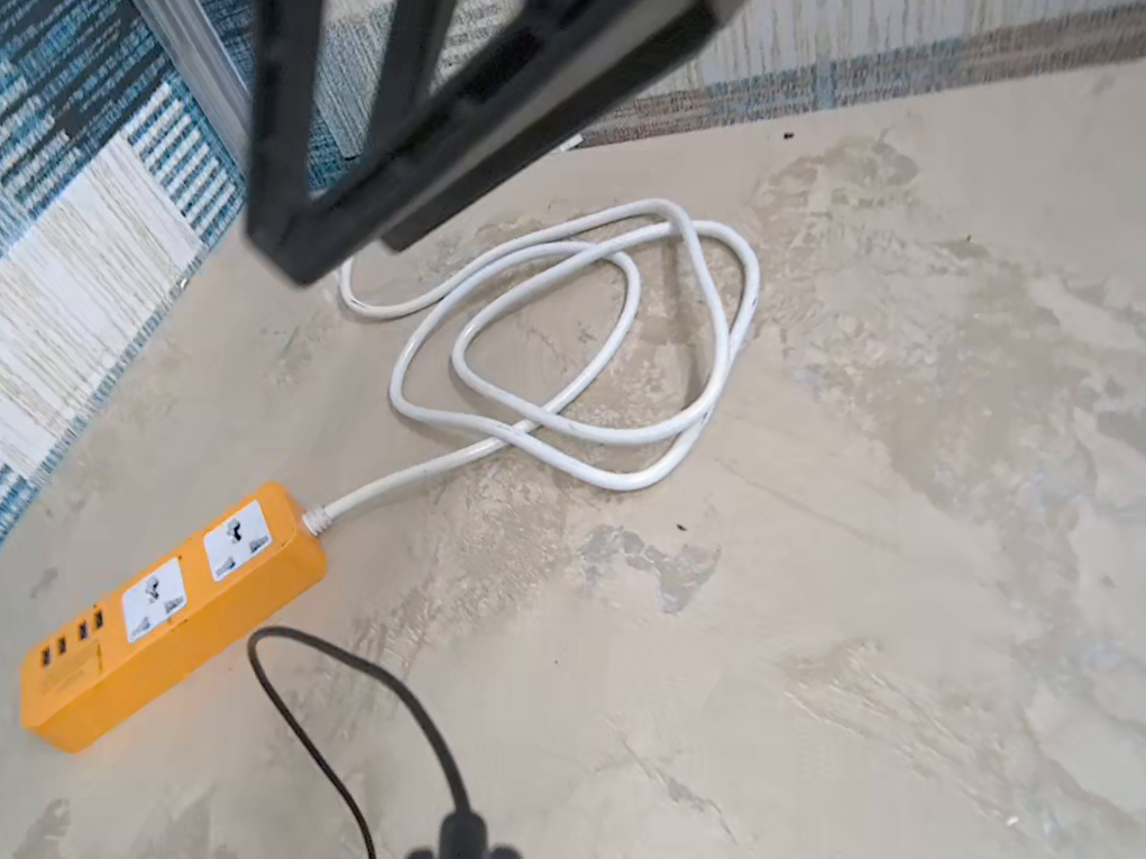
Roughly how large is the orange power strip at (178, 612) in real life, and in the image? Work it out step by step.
Actual span ≈ 15.9 cm
Endpoints: (23, 723), (303, 524)
Apparent span = √((303 − 23)² + (723 − 524)²) = 344 px
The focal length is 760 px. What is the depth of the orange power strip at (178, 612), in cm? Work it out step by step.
Distance from the camera = focal length × actual span ÷ apparent span = 760 × 15.9 ÷ 344 = 35.1 cm
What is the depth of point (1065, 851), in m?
0.217
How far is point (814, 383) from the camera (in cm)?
34.6
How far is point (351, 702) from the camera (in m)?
0.334
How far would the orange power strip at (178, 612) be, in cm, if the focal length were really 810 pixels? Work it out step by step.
Distance from the camera = focal length × actual span ÷ apparent span = 810 × 15.9 ÷ 344 = 37.4 cm
